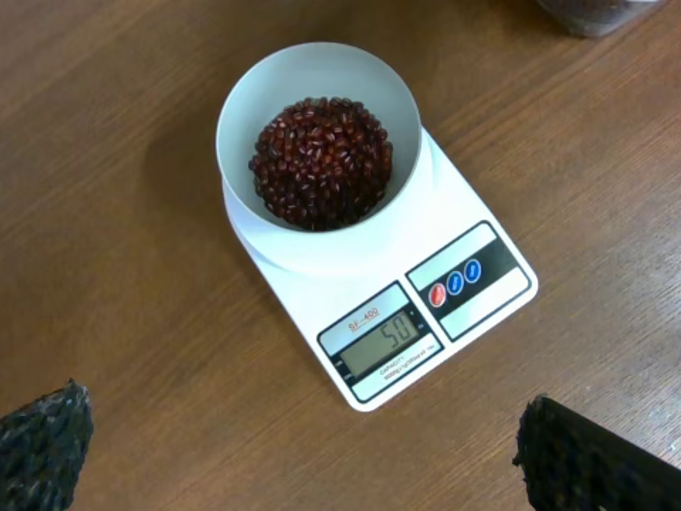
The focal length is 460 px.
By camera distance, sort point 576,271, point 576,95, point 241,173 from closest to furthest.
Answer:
point 241,173, point 576,271, point 576,95

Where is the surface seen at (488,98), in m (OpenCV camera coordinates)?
(0.113, -0.120, 0.360)

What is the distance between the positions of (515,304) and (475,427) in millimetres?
88

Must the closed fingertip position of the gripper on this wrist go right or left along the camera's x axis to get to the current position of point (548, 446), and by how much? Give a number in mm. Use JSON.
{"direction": "right", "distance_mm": 47}

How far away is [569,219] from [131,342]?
1.094 feet

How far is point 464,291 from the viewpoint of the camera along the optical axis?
1.037 feet

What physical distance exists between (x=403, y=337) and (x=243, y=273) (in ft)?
0.41

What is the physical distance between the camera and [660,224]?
338mm

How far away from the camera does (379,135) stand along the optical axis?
30.6cm

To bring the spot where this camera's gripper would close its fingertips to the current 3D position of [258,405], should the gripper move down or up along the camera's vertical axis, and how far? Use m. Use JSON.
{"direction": "down", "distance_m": 0.072}

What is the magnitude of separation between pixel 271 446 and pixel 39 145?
30.7 centimetres

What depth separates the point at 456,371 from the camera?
32.4 cm

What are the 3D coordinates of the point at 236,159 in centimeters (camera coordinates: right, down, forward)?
(-6.6, -6.0, 28.7)

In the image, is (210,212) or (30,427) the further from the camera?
(210,212)

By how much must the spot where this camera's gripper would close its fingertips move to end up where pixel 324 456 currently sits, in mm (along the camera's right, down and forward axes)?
(-5, 104, 221)

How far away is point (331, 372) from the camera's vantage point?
0.31 metres

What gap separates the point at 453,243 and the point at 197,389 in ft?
0.68

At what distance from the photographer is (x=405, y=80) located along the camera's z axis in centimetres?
36.5

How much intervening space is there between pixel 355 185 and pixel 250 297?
114 mm

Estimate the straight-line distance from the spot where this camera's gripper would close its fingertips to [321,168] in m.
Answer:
0.22

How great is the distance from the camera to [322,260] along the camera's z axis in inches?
11.93

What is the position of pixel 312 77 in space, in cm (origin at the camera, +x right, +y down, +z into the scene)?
(-1.8, -11.6, 29.9)

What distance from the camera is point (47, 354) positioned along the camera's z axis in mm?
334

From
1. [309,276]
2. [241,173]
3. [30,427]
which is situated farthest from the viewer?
[309,276]

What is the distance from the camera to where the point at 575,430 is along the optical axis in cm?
8.3

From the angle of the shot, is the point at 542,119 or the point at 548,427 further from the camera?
the point at 542,119
